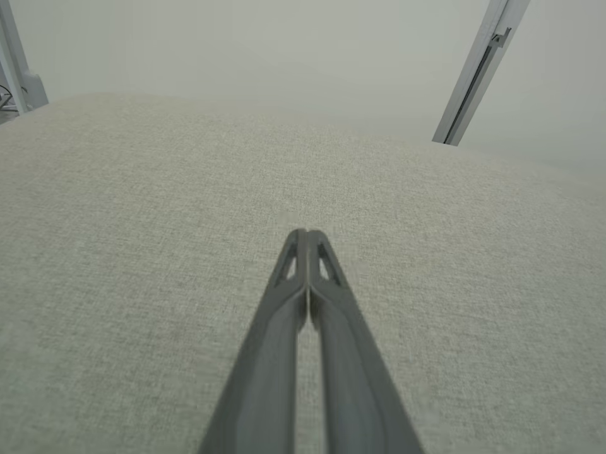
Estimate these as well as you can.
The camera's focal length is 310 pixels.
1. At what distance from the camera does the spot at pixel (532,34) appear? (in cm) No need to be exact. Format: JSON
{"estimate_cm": 55}
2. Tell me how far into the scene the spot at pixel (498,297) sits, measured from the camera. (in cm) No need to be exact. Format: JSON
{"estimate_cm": 20}
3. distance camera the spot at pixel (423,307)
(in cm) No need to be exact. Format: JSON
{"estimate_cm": 19}
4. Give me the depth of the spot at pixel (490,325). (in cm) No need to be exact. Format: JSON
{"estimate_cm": 18}
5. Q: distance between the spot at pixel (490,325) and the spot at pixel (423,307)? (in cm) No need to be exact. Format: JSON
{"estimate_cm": 4}
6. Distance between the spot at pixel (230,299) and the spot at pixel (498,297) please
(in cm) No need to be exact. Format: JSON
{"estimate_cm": 17}
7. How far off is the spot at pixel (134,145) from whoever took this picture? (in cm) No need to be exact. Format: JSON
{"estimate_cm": 29}
